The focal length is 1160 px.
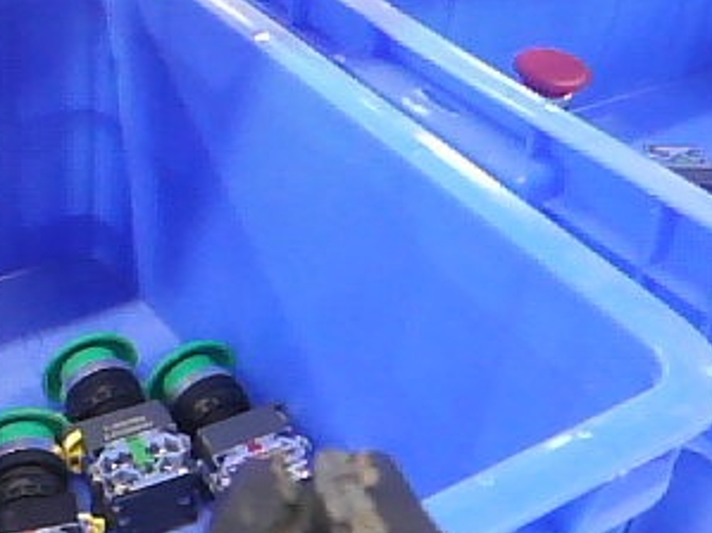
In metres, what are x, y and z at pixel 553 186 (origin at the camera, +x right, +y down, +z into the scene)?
(0.063, -0.026, 0.379)

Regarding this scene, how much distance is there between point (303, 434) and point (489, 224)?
0.506 feet

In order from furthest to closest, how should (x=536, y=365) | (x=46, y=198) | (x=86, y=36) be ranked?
(x=46, y=198)
(x=86, y=36)
(x=536, y=365)

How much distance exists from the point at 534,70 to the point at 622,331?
1.078 feet

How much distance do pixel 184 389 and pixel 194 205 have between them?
74mm

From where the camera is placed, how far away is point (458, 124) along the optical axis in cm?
39.8

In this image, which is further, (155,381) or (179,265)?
(179,265)

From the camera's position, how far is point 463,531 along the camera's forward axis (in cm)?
23.2

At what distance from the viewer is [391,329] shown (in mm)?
374

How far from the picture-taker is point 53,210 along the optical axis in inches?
20.52

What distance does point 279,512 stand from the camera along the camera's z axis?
0.342 feet

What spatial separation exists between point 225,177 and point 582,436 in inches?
8.55

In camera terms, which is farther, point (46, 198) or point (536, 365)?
point (46, 198)

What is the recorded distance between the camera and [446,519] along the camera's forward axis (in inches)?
9.21

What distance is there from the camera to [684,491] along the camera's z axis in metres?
0.386

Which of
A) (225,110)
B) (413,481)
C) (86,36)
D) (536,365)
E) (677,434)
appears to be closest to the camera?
(677,434)

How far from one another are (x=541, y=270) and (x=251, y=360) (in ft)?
0.593

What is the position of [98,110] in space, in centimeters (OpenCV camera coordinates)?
(-11.1, -6.7, 49.9)

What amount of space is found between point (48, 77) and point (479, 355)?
239 mm

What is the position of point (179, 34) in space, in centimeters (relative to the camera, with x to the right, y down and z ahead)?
(-6.6, -8.6, 43.2)

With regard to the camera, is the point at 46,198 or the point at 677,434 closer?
the point at 677,434

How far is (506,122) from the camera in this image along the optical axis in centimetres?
38.1

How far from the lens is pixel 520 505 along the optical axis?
0.787ft
